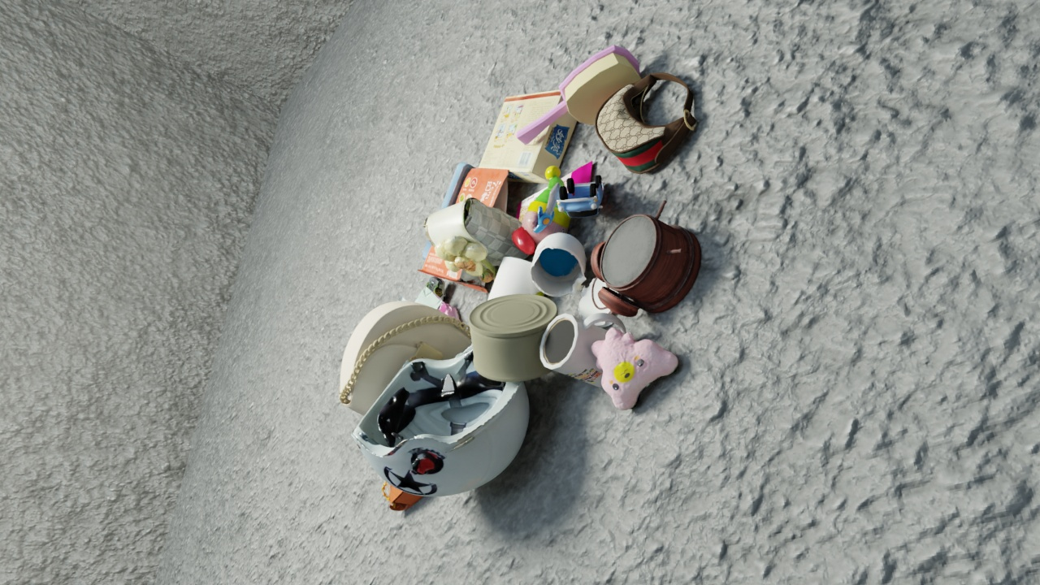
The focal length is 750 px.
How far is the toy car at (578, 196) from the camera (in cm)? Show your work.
Endpoints: (558, 196), (603, 196)
Real size ≈ 6.6 cm
Size in pixels = 603 − 558 = 45 px
Distance = focal length × real size ÷ size in pixels = 750 × 6.6 ÷ 45 = 110.0 cm
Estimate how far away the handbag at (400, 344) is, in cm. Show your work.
Endpoints: (340, 402), (464, 323)
Real size ≈ 24.4 cm
Size in pixels = √((464 − 340)² + (402 − 323)²) = 147 px
Distance = focal length × real size ÷ size in pixels = 750 × 24.4 ÷ 147 = 124.5 cm
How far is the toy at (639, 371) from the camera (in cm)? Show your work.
Endpoints: (614, 406), (673, 353)
Real size ≈ 9.6 cm
Size in pixels = √((673 − 614)² + (406 − 353)²) = 79 px
Distance = focal length × real size ÷ size in pixels = 750 × 9.6 ÷ 79 = 91.1 cm
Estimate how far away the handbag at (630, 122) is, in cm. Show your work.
Endpoints: (684, 81), (613, 154)
Real size ≈ 14.6 cm
Size in pixels = √((684 − 613)² + (154 − 81)²) = 102 px
Distance = focal length × real size ÷ size in pixels = 750 × 14.6 ÷ 102 = 107.4 cm
